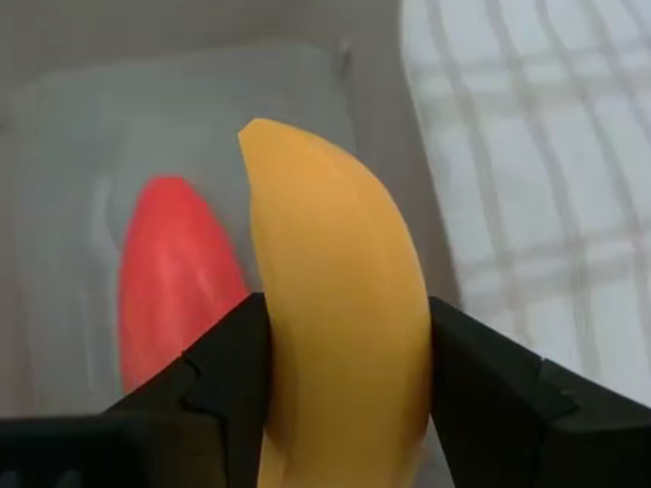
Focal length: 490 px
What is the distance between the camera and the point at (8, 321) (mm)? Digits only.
157
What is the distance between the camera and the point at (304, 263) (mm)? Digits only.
83
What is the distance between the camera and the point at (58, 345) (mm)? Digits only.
157
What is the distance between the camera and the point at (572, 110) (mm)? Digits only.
167
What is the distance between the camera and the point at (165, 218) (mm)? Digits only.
138
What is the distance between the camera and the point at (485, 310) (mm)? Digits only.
159
